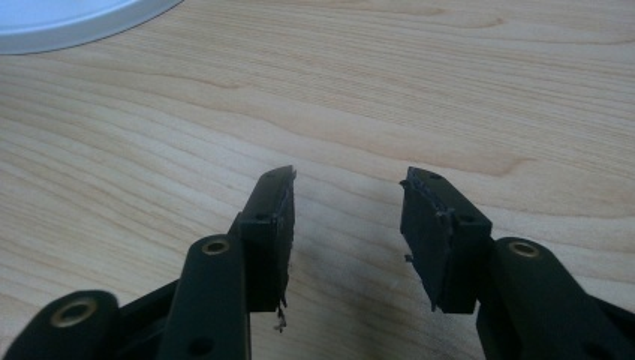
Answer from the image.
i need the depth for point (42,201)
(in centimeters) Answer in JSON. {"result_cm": 13.3}
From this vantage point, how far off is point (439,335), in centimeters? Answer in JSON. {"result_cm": 10.1}
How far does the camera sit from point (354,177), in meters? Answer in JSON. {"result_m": 0.133}
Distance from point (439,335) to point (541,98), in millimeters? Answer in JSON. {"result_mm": 120}
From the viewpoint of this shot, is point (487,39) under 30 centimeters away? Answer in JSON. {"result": true}
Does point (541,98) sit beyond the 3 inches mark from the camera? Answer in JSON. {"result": true}
